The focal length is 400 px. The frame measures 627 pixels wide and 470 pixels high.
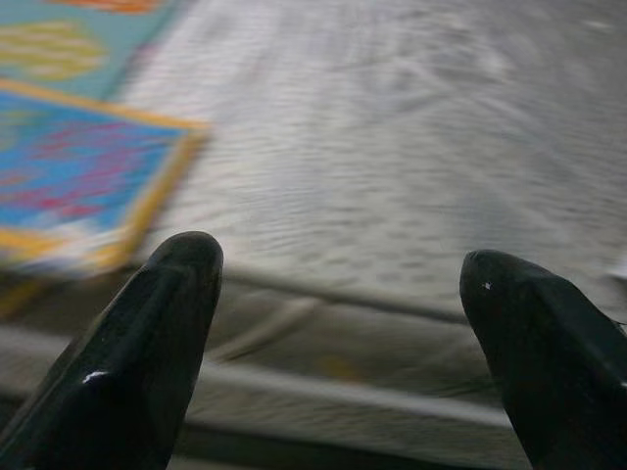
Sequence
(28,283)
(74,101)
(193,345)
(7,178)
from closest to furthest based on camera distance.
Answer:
(193,345), (28,283), (7,178), (74,101)

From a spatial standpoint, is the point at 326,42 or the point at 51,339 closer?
the point at 51,339

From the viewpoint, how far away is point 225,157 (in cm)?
31.8

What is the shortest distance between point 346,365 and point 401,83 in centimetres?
32.5

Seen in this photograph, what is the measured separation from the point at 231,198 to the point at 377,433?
0.722ft

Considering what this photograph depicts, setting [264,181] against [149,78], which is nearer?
[264,181]

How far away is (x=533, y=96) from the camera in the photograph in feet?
1.548

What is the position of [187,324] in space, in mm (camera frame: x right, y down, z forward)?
(-25, 17, 76)

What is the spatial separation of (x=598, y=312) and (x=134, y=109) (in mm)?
369

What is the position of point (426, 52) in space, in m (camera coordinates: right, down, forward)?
(0.140, -0.239, 0.514)

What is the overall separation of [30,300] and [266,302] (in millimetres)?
142

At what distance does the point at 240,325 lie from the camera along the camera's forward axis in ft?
0.810

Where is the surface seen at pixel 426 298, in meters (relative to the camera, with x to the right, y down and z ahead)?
(0.068, 0.039, 0.252)

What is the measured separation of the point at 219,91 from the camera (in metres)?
0.381

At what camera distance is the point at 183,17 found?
1.573 ft

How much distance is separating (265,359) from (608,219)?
11.85 inches

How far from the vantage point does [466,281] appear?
0.100m

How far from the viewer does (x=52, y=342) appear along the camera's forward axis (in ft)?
0.858

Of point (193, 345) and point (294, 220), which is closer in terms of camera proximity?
point (193, 345)

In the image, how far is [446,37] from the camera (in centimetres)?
56.0

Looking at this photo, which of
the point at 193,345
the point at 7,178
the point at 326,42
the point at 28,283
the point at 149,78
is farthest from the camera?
the point at 326,42

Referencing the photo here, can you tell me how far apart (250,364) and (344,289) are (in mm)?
81

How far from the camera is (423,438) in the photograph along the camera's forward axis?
321 mm
